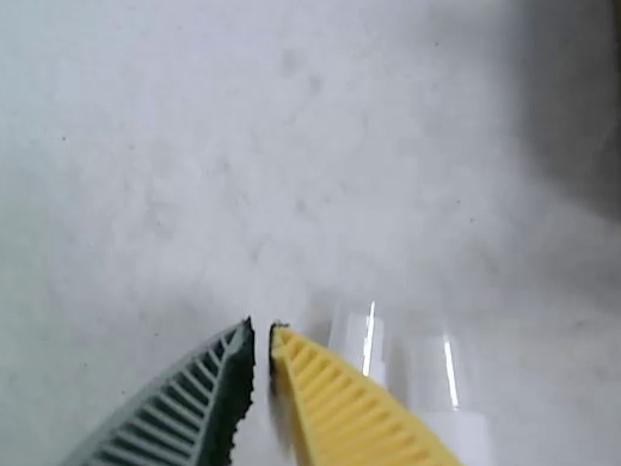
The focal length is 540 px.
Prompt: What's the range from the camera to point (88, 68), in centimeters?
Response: 22 cm

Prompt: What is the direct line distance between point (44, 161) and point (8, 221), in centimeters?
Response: 3 cm

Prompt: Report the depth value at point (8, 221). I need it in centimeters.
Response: 20 cm

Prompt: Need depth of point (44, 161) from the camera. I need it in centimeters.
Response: 21 cm

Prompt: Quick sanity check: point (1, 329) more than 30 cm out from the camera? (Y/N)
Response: N

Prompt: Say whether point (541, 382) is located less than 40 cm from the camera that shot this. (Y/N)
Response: Y

